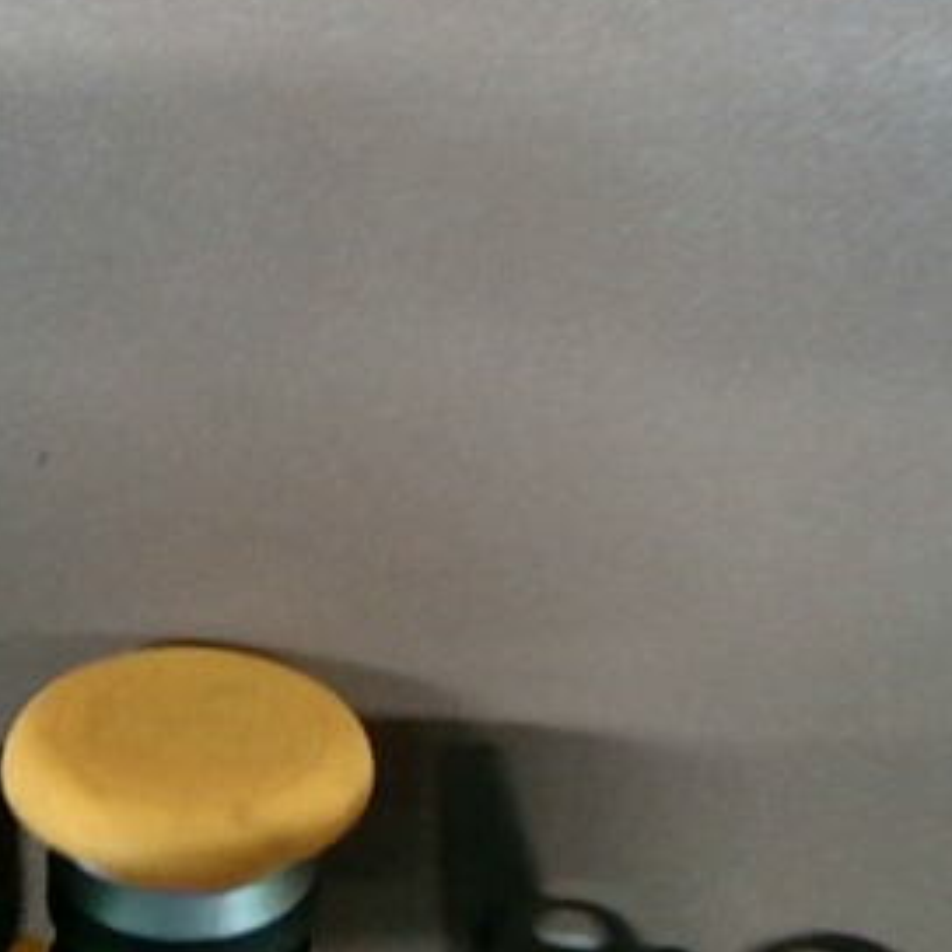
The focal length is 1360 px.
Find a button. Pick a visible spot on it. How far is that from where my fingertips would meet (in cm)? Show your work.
Where the fingertips would meet: at (227, 810), depth: about 16.4 cm
Button: at (190, 817), depth: about 13.1 cm
Ahead = object depth - fingertip depth = 13.1 - 16.4 = -3.3 cm
Right of the fingertips: about -0.1 cm
Down from the fingertips: about -1.1 cm
Total distance = sqrt(ahead^2 + right^2 + down^2) = sqrt((-3.3)^2 + (-0.1)^2 + (-1.1)^2) = 3.5 cm
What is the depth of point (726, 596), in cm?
15.3
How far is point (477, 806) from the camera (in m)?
0.14
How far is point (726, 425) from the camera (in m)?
0.15
